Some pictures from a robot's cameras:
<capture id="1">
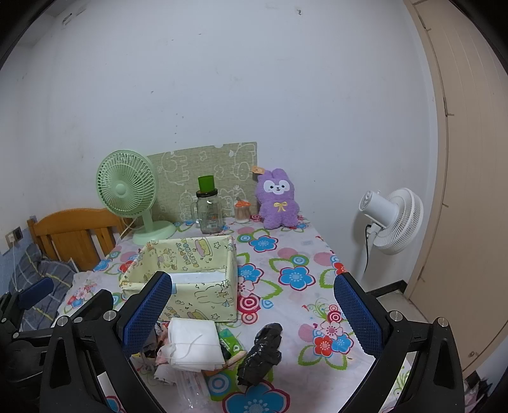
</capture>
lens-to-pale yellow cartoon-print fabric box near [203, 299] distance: 27.4 cm
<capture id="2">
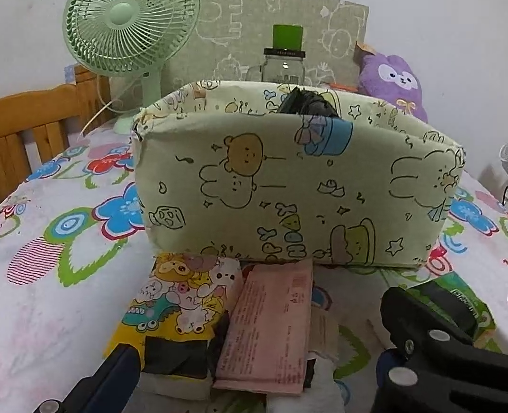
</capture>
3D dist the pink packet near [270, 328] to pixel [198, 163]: 8.9 cm
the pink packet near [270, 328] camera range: 12.7 cm
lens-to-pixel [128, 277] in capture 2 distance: 17.5 cm
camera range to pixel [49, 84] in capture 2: 54.9 cm
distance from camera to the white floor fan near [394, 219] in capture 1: 61.7 cm
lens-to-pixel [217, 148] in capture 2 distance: 14.3 cm
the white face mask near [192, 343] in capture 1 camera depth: 20.8 cm
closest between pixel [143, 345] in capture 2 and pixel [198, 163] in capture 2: pixel [143, 345] in capture 2
